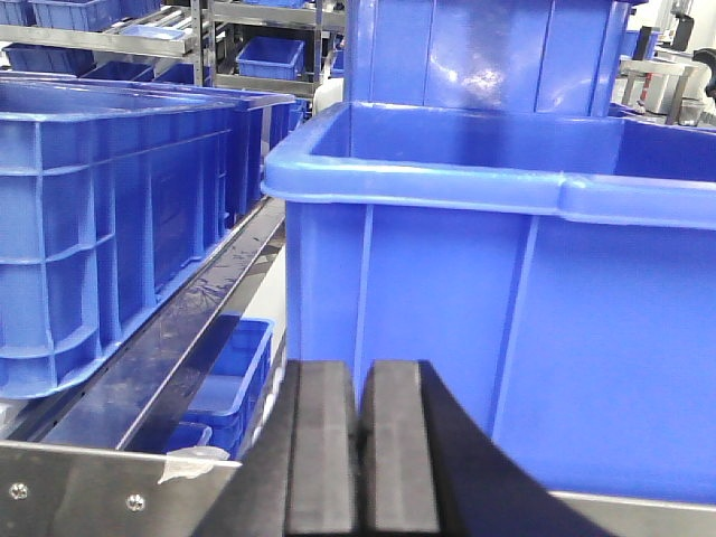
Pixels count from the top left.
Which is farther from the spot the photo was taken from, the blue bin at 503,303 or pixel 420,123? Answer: pixel 420,123
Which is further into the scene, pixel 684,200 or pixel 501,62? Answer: pixel 501,62
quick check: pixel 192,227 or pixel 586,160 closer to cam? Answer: pixel 192,227
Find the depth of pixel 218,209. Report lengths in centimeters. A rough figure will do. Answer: 61
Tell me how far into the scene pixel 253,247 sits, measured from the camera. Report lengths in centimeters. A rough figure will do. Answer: 58
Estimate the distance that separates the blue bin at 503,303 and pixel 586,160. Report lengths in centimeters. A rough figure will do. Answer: 48
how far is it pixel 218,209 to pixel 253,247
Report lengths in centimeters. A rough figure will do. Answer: 7
